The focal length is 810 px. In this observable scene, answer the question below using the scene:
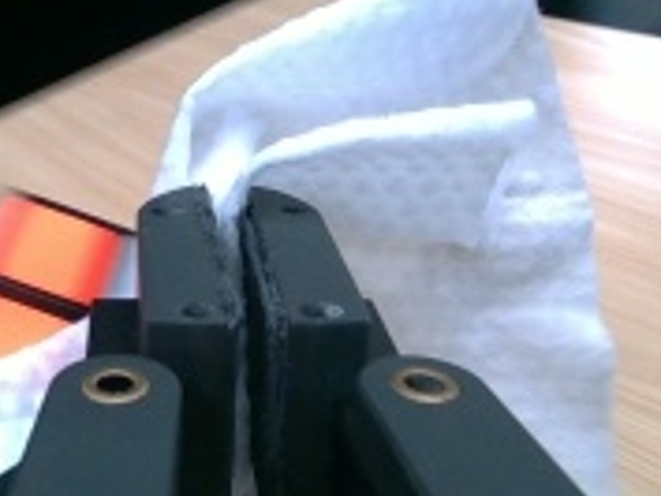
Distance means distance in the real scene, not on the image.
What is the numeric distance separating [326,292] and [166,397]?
0.068ft

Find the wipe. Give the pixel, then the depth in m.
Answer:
[412,158], 0.106 m

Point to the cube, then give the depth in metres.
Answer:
(20, 285), 0.149 metres

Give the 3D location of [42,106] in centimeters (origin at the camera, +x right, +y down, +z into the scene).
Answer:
(-19.2, -9.5, 51.7)

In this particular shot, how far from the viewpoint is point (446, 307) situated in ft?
0.41

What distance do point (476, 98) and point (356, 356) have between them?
0.184 ft

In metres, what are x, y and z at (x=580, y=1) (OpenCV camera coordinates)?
(0.401, -0.409, 1.434)

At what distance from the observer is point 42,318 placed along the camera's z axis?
147mm

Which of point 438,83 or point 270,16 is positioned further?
point 270,16

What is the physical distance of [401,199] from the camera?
0.11 metres

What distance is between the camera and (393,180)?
10.8 centimetres

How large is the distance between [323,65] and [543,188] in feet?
0.12

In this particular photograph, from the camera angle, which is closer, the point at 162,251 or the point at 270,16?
the point at 162,251

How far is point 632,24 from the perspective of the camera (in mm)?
1638

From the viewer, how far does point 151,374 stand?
69 mm

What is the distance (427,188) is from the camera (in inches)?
4.33

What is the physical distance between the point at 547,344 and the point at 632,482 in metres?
0.16

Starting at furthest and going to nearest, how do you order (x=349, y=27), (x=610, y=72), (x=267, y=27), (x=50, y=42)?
(x=50, y=42) → (x=267, y=27) → (x=610, y=72) → (x=349, y=27)

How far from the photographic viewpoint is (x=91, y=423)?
0.204 ft
